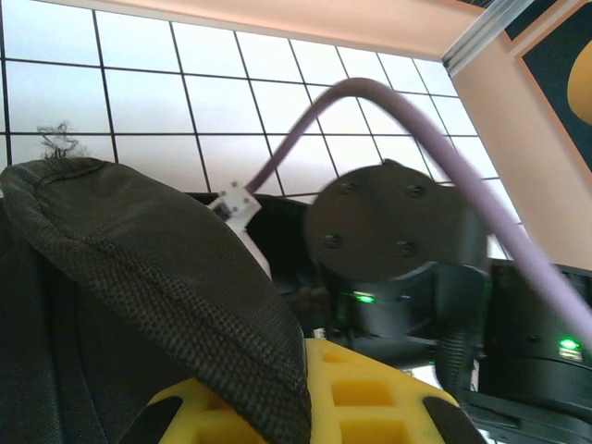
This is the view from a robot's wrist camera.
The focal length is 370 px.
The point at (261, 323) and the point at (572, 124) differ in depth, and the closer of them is the point at (261, 323).
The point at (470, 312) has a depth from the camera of 0.136 m.
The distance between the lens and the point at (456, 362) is 0.149 m.
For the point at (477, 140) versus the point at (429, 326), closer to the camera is the point at (429, 326).
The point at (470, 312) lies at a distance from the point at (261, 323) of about 0.101 m.
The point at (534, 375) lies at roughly 0.140 m from the camera.
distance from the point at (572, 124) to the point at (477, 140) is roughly 0.163 m
